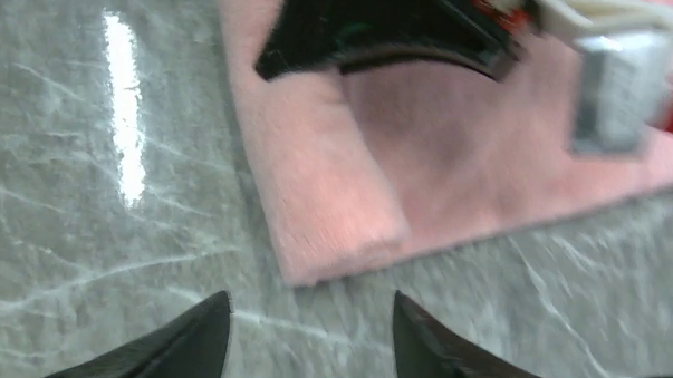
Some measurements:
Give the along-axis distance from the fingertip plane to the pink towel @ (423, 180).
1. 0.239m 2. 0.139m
2
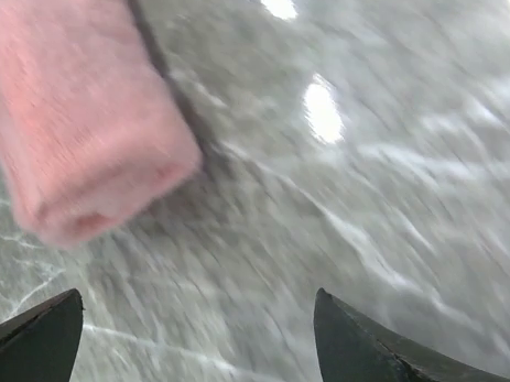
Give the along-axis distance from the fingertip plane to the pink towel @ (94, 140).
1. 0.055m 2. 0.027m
1
